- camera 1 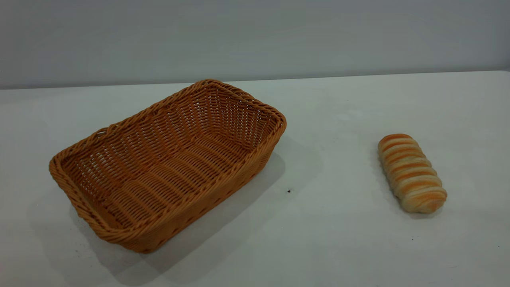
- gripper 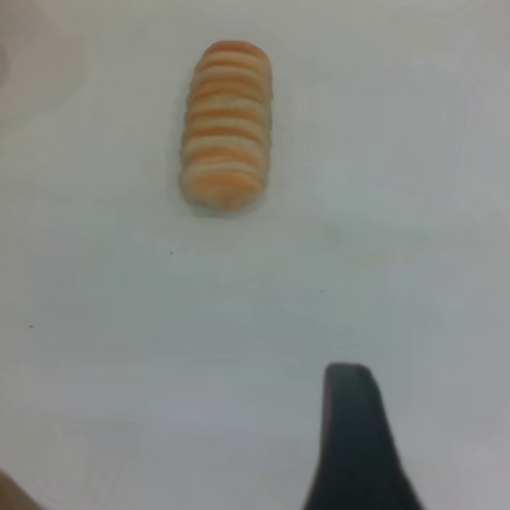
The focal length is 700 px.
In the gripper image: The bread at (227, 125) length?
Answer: 13.4cm
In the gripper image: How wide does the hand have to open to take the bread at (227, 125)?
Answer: 6.4cm
